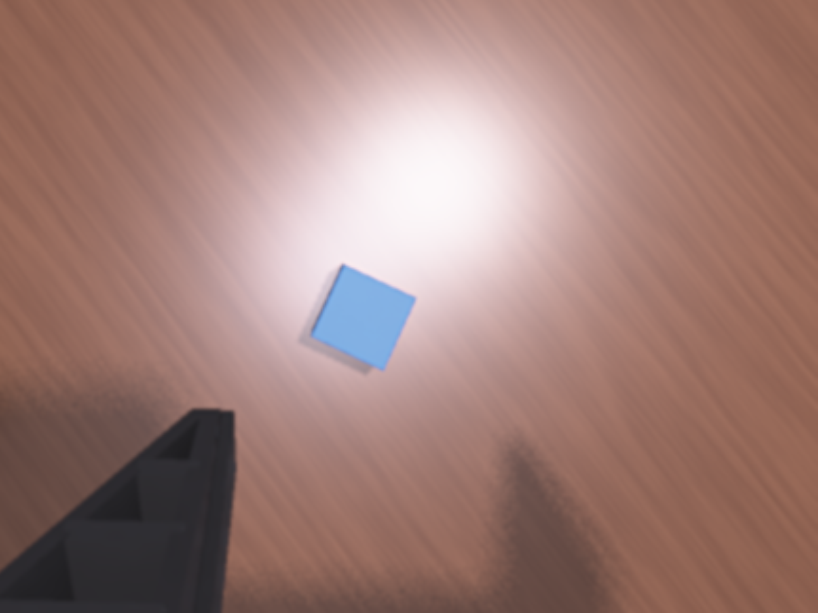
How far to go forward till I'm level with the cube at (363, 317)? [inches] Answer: 6 inches along the approach axis.
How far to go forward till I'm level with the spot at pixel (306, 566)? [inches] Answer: 5 inches along the approach axis.
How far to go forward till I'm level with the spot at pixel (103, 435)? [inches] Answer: 6 inches along the approach axis.
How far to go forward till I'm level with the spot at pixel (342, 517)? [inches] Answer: 6 inches along the approach axis.
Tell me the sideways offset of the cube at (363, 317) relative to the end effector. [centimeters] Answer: It's 2 centimeters left.
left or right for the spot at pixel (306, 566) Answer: Left, as far as I can tell.
